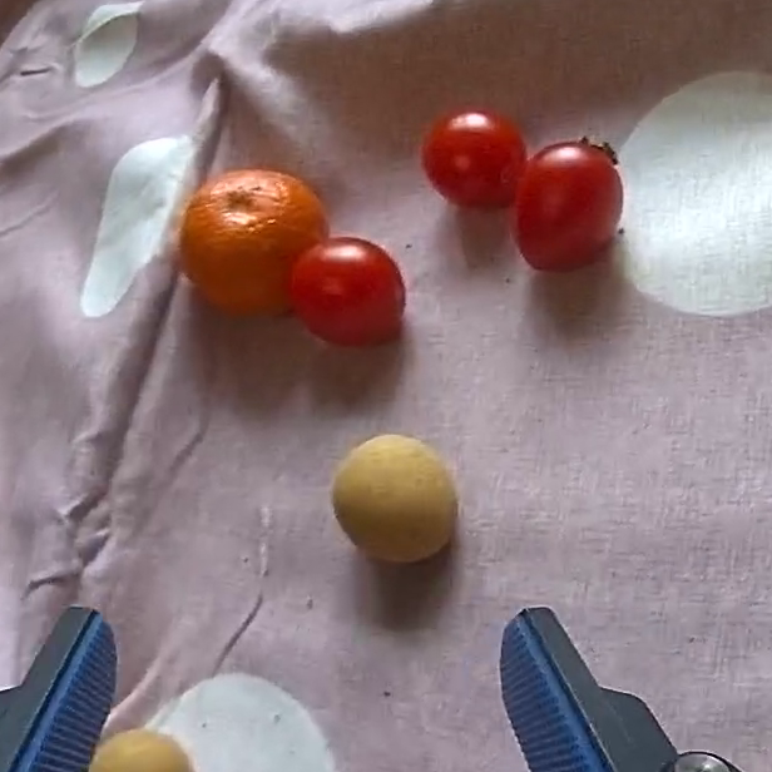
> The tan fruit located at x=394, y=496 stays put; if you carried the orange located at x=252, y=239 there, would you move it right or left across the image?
Right.
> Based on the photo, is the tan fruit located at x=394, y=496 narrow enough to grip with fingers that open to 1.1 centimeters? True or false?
False.
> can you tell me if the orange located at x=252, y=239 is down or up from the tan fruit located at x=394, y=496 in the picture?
Up.
